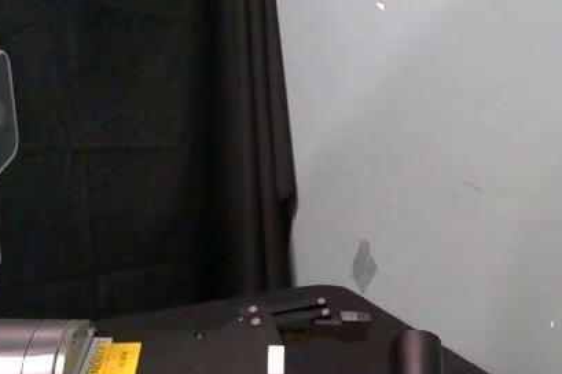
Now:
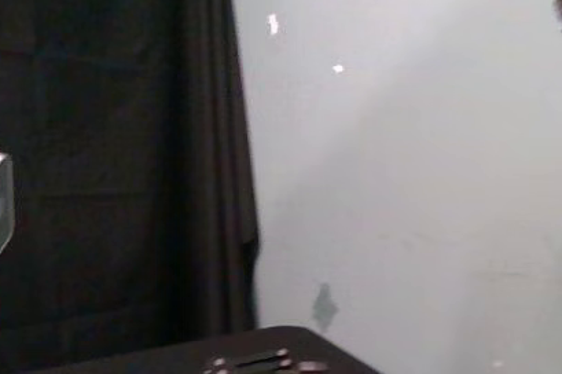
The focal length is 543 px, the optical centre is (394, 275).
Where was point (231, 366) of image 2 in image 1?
[266, 313]
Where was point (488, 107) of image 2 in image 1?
[550, 37]
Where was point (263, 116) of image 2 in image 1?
[300, 64]
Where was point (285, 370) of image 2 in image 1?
[325, 320]
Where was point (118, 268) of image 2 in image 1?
[154, 224]
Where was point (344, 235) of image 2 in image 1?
[385, 188]
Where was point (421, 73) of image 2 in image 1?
[473, 3]
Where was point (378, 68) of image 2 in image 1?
[425, 1]
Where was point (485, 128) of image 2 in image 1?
[546, 61]
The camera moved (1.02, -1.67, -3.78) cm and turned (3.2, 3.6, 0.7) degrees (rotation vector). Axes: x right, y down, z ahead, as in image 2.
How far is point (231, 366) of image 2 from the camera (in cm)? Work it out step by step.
Match in image 1: (266, 313)
Lens distortion: small
With the camera's turn undone = (266, 313) rotated by (-3.2, -3.6, -0.7) degrees = (229, 346)
Disparity in y = 346 - 366 = -20 px
Pixels from centre = 346 - 275 = 71 px
Depth = (focal length * move down - pixels from centre * move ahead) / disparity = (543 * (-1.67) - 71 * (-3.78)) / (-20) = (-906.81 - (-268.38)) / (-20) = -638.43 / (-20) = 31.9 cm
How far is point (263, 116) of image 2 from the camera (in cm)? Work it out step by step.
Match in image 1: (300, 64)
Lens distortion: small
With the camera's turn undone = (300, 64) rotated by (-3.2, -3.6, -0.7) degrees = (264, 97)
Disparity in y = 97 - 116 = -19 px
Pixels from centre = 97 - 275 = -178 px
Depth = (focal length * move down - pixels from centre * move ahead) / disparity = (543 * (-1.67) - (-178) * (-3.78)) / (-19) = (-906.81 - 672.84) / (-19) = -1579.65 / (-19) = 83.1 cm
